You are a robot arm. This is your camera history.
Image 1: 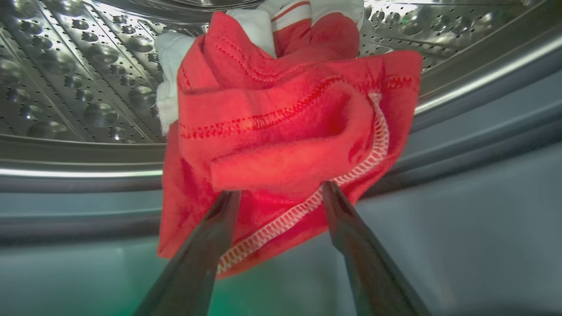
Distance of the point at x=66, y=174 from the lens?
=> 12.1 centimetres
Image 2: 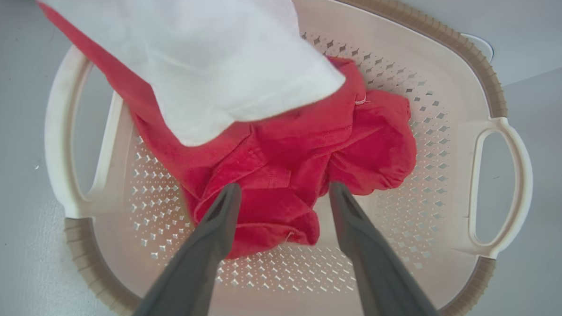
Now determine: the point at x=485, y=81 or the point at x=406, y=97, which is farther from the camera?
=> The point at x=406, y=97
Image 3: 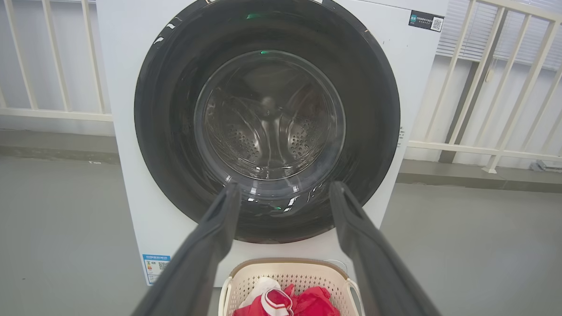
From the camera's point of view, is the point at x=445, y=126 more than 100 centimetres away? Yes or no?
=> Yes
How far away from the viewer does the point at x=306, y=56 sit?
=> 39.0 centimetres
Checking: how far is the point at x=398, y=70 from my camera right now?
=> 42.0 centimetres
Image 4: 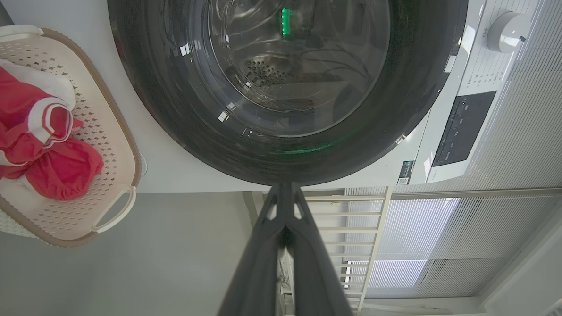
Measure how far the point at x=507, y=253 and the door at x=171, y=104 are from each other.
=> 261.6 centimetres
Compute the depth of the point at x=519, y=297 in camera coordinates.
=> 173.5 centimetres
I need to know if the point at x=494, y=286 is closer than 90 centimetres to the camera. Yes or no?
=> No
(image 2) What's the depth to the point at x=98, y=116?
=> 25.0 centimetres
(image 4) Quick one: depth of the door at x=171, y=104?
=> 37.2 centimetres
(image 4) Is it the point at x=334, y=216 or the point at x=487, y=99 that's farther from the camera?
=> The point at x=334, y=216
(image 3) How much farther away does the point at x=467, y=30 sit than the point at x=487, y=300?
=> 50.7 centimetres
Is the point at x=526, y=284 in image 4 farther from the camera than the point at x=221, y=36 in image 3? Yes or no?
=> Yes
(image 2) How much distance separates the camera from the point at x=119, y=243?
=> 17.0 centimetres
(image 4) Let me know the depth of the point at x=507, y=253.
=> 177.4 centimetres
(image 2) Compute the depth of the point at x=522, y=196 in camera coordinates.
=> 13.6 centimetres
